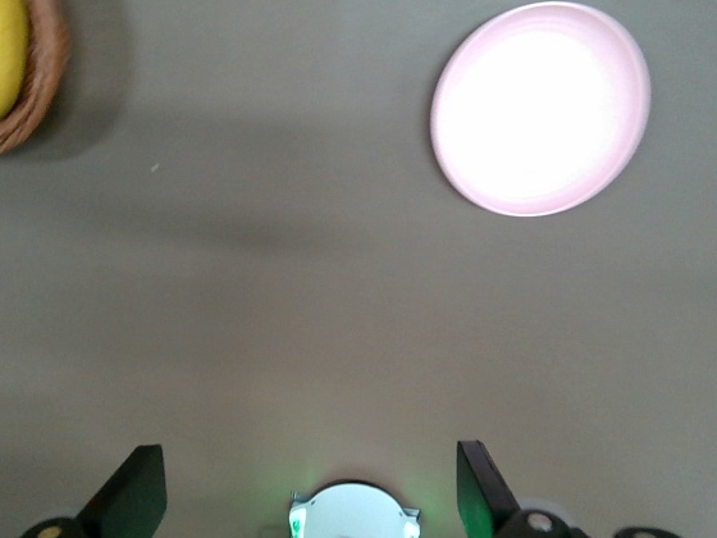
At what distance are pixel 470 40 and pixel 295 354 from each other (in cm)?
40.2

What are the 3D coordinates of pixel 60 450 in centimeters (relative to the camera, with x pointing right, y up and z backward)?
(-43.5, -26.5, -70.4)

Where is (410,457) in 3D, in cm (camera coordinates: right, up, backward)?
(7.0, -25.8, -67.7)

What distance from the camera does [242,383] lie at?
642 millimetres

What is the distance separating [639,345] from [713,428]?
0.543ft

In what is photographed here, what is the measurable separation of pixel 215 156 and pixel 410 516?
560mm

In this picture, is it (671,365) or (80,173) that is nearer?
(80,173)

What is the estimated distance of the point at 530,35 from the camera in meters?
0.466

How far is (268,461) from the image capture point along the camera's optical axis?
2.269 ft

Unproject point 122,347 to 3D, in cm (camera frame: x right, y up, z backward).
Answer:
(-30.6, -10.2, -62.9)

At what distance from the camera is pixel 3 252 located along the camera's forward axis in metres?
0.585

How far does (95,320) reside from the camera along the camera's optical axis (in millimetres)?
616

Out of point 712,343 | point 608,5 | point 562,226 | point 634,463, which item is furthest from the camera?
point 634,463

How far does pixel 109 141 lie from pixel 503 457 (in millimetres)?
626

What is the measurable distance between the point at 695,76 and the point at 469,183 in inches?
9.15

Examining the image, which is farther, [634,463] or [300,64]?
[634,463]

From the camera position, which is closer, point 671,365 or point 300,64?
point 300,64

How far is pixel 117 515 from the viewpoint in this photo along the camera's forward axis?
0.116 meters

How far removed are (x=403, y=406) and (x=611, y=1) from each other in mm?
495

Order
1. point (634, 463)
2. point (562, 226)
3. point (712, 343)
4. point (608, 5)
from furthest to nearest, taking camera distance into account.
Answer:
point (634, 463) > point (712, 343) > point (562, 226) > point (608, 5)

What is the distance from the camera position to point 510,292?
576 millimetres

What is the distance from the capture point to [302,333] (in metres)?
0.609

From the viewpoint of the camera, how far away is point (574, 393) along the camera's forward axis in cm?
62.5
